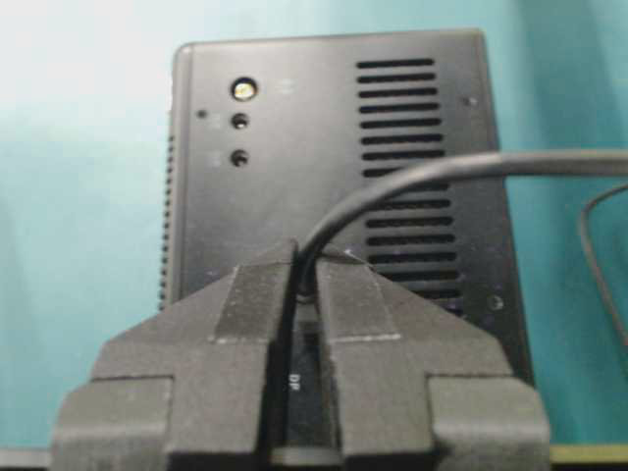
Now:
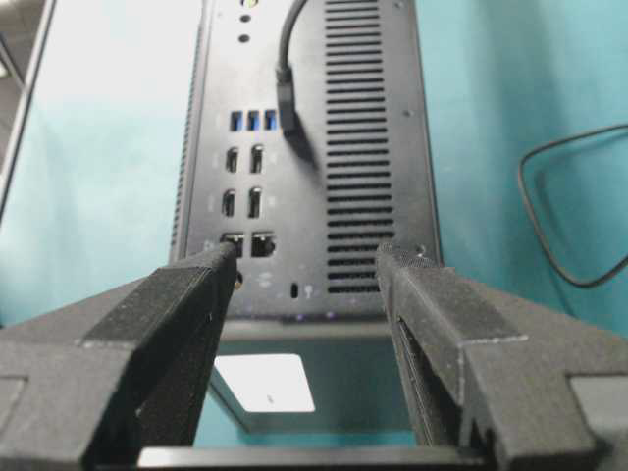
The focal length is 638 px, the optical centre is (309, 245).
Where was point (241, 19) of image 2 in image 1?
[234, 121]
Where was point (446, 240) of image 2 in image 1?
hidden
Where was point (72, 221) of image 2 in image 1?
[22, 300]
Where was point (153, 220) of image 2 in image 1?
[125, 297]
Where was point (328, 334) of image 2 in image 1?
out of view
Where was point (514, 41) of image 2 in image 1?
[573, 38]
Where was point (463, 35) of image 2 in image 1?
[509, 30]
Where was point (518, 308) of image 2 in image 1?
on the gripper
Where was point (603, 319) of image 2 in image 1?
out of view
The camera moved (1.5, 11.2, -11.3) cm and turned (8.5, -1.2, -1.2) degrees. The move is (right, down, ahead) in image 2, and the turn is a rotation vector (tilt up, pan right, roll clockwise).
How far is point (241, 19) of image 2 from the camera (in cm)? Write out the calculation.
Match in image 1: (234, 121)
Lens distortion: small
Corrected for the turn = (234, 121) rotated by (-8.5, 1.2, 1.2) degrees = (250, 216)
Shift in y = 216 − 19 = 197 px
Pixels from centre = 216 − 245 = -29 px
Depth = (focal length × move down − pixels from centre × move ahead) ÷ shift = (638 × 11.2 − (-29) × (-11.3)) ÷ 197 = (7145.6 − 327.7) ÷ 197 = 6817.9 ÷ 197 = 34.6 cm
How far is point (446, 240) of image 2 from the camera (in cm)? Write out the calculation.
Match in image 1: hidden, so can't triangulate
Depth by eye ≈ 49.4 cm
